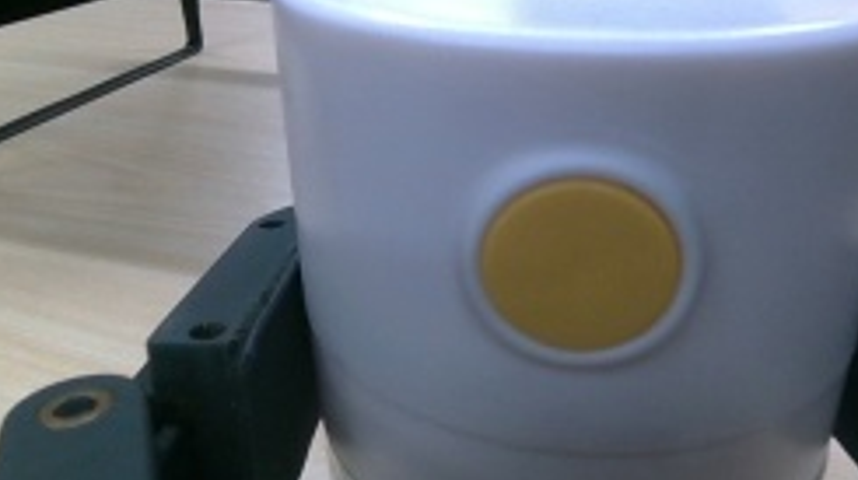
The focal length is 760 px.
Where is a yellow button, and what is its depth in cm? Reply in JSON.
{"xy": [583, 250], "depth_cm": 5.6}
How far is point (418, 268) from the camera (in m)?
0.061
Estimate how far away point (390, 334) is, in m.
0.065
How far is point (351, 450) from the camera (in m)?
0.077
